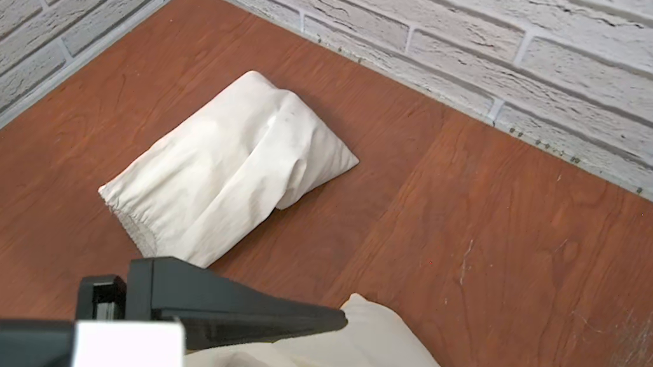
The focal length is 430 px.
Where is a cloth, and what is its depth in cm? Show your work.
Location: (254, 150)
Edges: (131, 237), (312, 111)
Apparent size = sqrt((312 - 131)^2 + (237 - 111)^2) = 221 px
True size: about 24.5 cm
Distance = focal length * true size / apparent size = 430 * 24.5 / 221 = 47.7 cm
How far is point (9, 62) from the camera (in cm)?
67.4
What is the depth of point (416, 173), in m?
0.532
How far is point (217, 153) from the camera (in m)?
0.476
